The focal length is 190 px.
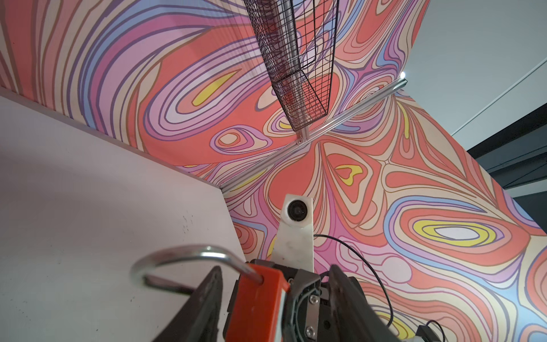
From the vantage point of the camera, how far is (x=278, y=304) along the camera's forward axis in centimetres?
9.2

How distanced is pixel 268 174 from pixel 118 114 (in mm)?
589

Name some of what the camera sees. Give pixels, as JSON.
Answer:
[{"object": "steel shackle", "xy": [183, 254]}]

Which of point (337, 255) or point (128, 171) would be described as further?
point (337, 255)

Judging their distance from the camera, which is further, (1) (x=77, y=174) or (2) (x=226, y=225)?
(2) (x=226, y=225)

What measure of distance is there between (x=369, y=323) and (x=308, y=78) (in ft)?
2.016

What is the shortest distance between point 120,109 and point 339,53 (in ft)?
1.994

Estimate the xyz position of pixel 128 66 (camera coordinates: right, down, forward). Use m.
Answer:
(-0.278, -0.179, 0.363)

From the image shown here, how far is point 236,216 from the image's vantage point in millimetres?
880

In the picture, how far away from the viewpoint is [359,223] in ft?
2.447

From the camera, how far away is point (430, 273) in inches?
25.63

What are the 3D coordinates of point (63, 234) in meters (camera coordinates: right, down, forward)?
(-0.292, 0.086, 0.263)

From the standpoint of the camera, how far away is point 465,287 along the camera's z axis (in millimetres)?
620

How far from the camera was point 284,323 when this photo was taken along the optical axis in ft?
0.352

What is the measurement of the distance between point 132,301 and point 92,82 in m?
0.367

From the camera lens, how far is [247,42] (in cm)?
43.9

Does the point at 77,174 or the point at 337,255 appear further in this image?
the point at 337,255

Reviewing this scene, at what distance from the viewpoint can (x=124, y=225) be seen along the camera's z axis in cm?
35.2
